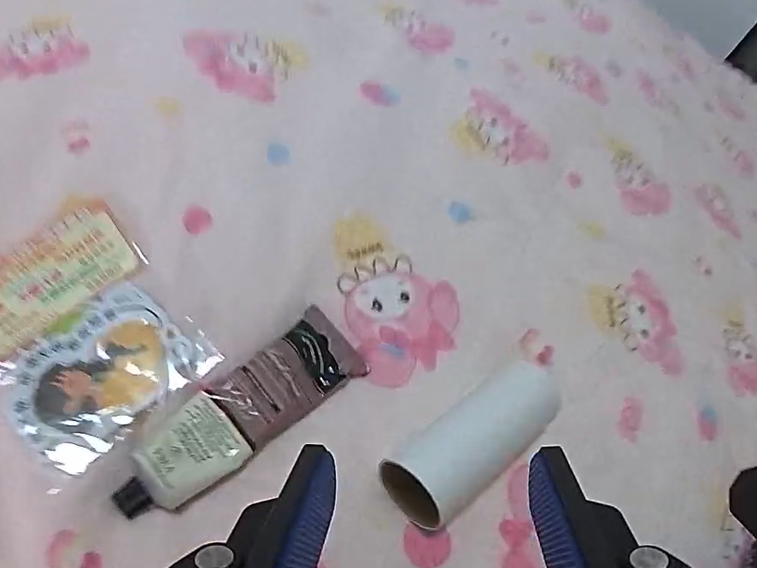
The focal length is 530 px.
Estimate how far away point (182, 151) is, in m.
0.27
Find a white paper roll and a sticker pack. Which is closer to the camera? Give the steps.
White paper roll: pixel (475, 444), depth ≈ 24.0 cm
Sticker pack: pixel (73, 324), depth ≈ 20.7 cm
Comparison: 20.7 < 24.0
Answer: sticker pack
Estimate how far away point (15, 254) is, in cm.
20.4
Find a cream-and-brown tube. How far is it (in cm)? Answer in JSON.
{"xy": [244, 418], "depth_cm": 22.7}
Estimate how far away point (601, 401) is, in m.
0.32
